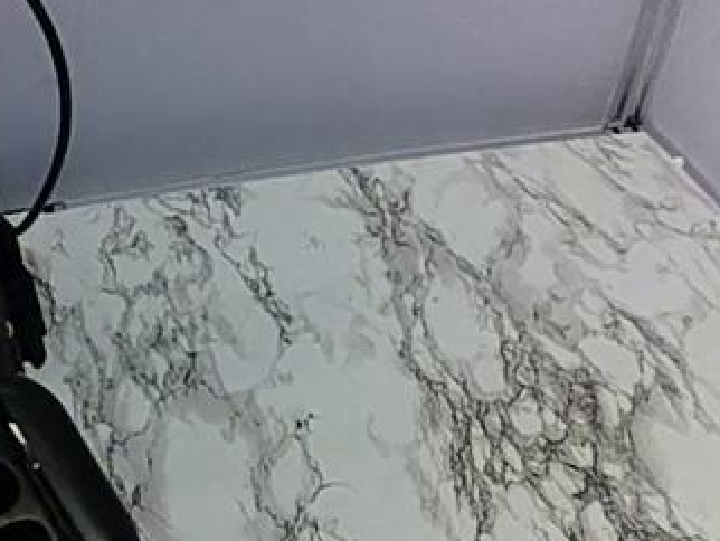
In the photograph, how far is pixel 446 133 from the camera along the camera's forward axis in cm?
80.4

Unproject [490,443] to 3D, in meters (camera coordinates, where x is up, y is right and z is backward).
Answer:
(-0.111, 0.087, -0.492)

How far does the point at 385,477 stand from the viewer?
46.2cm

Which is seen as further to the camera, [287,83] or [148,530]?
[287,83]

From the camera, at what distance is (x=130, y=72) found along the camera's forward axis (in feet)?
2.032

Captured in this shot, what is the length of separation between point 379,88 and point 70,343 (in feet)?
1.278

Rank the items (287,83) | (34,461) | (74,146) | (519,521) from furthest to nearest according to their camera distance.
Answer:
(287,83), (74,146), (519,521), (34,461)

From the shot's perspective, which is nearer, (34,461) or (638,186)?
(34,461)

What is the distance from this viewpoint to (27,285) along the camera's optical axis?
248mm

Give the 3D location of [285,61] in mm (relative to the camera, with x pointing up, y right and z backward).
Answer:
(187, -64, -673)

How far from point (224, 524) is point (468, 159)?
0.429 m

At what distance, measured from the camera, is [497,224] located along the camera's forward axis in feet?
2.152

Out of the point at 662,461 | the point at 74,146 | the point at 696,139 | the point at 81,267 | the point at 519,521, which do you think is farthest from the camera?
the point at 696,139

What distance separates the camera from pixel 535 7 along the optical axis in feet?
2.427

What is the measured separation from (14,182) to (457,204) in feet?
1.296

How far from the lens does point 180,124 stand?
67.2 centimetres

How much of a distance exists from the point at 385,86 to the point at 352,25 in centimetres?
7.9

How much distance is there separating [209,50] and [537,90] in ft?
1.210

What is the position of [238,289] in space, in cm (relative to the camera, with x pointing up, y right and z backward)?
(-1.4, -9.0, -56.2)

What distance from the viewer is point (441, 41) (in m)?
0.723

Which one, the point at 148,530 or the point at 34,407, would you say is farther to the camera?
the point at 148,530

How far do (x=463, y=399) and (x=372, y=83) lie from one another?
0.342 metres

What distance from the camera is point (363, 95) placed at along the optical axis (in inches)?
28.75
